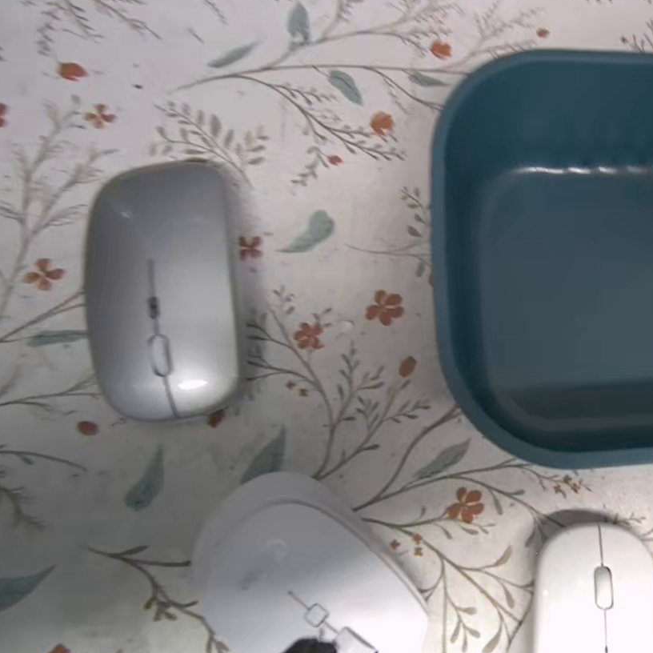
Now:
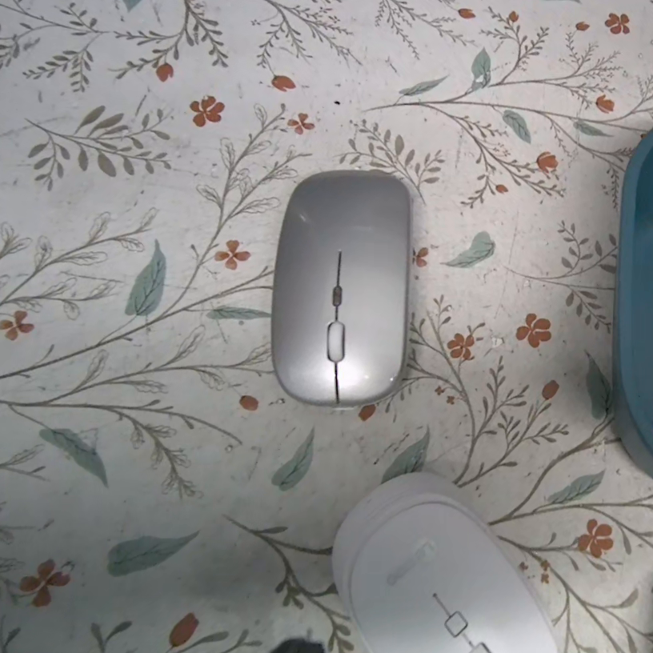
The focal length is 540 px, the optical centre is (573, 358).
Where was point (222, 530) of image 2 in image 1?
[79, 560]
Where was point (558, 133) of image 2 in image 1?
[391, 89]
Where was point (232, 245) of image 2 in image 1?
[42, 264]
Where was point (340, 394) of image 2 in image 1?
[177, 407]
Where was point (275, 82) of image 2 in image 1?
[62, 71]
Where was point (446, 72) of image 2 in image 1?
[259, 35]
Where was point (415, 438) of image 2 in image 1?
[271, 436]
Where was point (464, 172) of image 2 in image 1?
[292, 147]
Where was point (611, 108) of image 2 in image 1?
[448, 53]
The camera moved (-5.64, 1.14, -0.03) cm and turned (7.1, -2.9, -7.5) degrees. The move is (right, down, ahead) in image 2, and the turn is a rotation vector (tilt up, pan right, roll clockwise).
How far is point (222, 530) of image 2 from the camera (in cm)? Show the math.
In image 1: (79, 560)
Lens distortion: small, but non-square pixels can throw off triangulation
Depth by eye ≈ 21.8 cm
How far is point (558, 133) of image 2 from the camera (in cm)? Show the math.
In image 1: (391, 89)
Lens distortion: small, but non-square pixels can throw off triangulation
Depth by eye ≈ 30.3 cm
